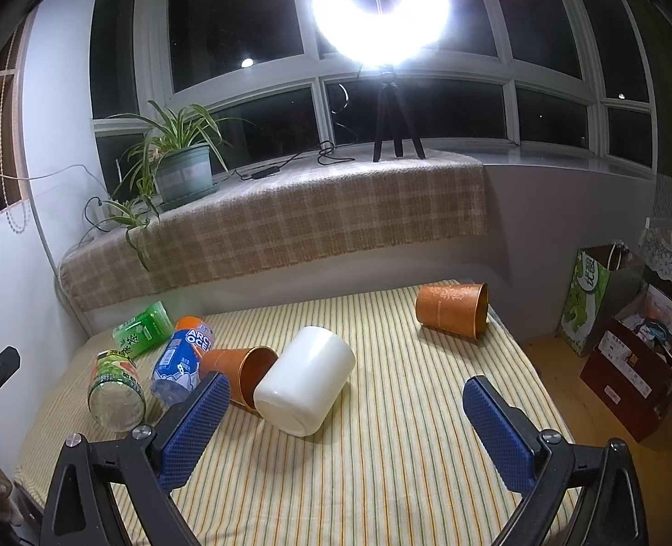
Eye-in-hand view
Along the camera's viewing axis, the surface at <180, 204> is 51.0 centimetres out.
Of the surface at <149, 411> and the surface at <454, 183>, the one with the larger depth is the surface at <454, 183>.
Going straight from the surface at <303, 146> to the surface at <149, 411> covers 110.5 centimetres.
The surface at <303, 146> has a depth from the camera of 111.7 centimetres.
Measured from the camera, the closer of the surface at <197, 409> and the surface at <334, 263> is the surface at <197, 409>.
